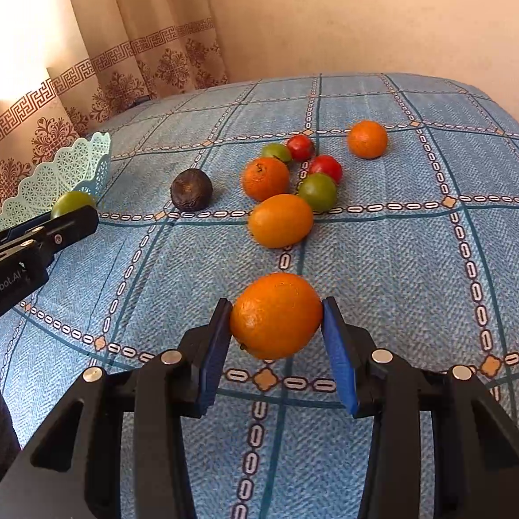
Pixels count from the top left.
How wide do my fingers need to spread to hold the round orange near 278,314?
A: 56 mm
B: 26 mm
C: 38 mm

C: 38 mm

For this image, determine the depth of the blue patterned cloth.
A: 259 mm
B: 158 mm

B: 158 mm

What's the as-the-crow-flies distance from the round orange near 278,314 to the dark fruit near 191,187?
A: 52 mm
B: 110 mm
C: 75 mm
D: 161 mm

D: 161 mm

